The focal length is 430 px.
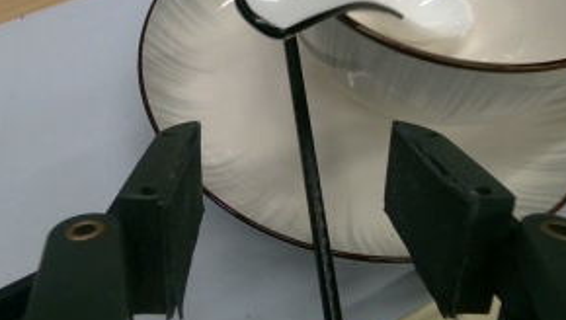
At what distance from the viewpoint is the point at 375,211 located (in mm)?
157

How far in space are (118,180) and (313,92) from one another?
9.1 cm

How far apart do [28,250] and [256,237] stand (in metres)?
0.088

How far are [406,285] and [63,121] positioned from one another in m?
0.159

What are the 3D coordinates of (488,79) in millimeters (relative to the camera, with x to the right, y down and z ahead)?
(54, -21, 114)

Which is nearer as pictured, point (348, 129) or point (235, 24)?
point (348, 129)

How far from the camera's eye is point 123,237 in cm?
7.0

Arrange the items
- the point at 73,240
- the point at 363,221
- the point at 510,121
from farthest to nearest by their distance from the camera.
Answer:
the point at 510,121 → the point at 363,221 → the point at 73,240

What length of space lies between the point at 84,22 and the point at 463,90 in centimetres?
18.8

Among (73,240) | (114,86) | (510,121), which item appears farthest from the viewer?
(114,86)

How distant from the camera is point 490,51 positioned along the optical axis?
174mm

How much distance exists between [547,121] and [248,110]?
0.116 metres

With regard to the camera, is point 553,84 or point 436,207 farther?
point 553,84

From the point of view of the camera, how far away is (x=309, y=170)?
4.85 inches

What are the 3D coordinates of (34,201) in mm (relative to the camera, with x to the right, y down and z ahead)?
(-102, 17, 167)

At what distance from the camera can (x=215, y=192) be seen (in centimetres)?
14.0

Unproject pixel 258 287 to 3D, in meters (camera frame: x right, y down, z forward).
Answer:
(-0.009, 0.046, 0.155)

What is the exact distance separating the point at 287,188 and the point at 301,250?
24mm

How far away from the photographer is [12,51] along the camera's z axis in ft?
0.664

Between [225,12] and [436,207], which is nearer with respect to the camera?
[436,207]

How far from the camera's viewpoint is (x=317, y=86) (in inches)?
7.34

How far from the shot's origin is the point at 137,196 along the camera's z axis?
0.071 meters

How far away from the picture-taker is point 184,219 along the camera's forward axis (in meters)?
0.086
